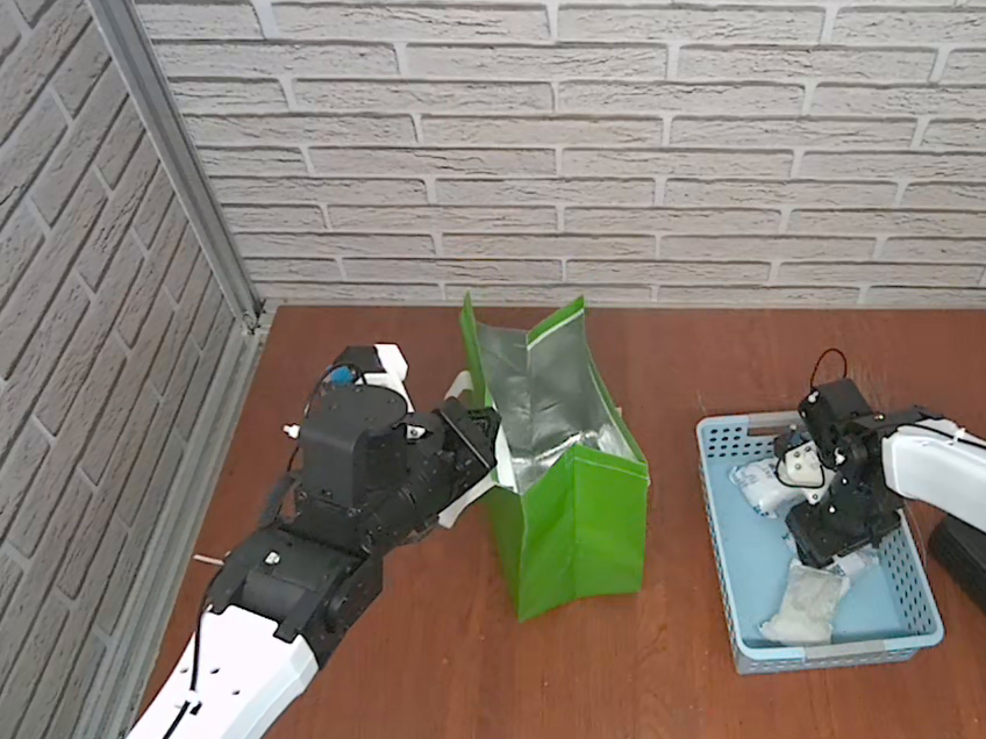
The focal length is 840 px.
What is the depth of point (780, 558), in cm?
97.8
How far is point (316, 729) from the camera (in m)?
0.856
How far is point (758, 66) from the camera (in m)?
0.979
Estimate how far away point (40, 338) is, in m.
0.814
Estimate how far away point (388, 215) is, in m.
1.149
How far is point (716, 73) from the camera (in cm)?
98.5
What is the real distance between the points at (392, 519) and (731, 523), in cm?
50.2
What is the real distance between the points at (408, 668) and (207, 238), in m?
0.641
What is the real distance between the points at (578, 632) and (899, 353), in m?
0.607
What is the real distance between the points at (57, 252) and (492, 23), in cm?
50.8
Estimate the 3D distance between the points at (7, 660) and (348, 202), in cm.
64.6
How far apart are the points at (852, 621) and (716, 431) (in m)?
0.260
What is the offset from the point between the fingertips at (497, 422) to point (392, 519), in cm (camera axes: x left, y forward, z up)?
5.3, -15.6, -6.3
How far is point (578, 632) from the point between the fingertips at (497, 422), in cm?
31.1
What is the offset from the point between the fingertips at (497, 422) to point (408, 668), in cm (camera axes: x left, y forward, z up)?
11.4, 15.2, -26.9
